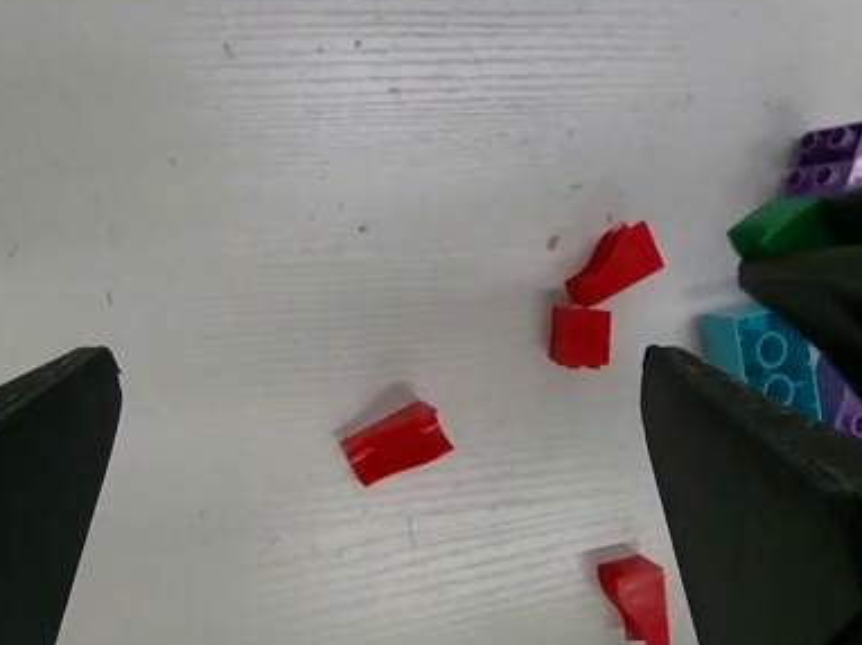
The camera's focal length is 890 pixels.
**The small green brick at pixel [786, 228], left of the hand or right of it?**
right

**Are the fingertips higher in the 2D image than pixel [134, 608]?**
yes

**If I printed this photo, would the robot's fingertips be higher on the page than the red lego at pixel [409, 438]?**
yes

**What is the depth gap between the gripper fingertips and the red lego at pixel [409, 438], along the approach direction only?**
around 61 millimeters

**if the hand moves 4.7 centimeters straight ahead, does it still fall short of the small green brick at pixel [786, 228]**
yes

